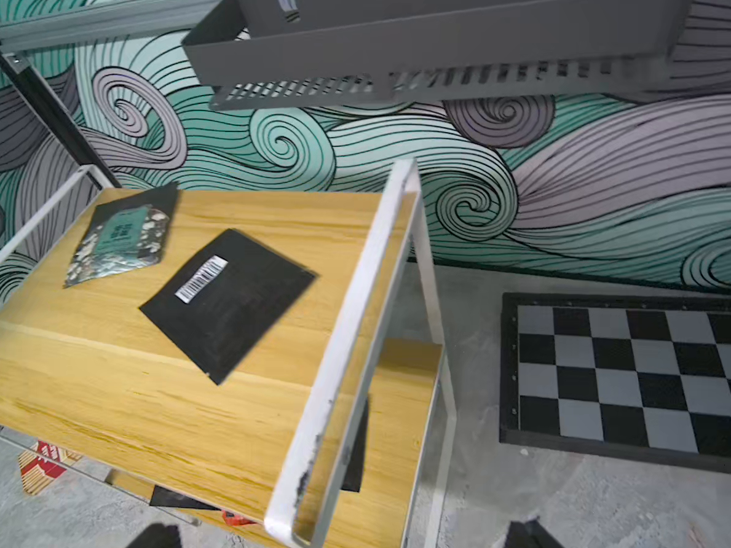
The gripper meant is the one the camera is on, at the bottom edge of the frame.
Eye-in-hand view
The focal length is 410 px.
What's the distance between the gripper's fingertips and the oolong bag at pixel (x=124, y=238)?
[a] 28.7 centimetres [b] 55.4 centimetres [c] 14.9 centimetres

a

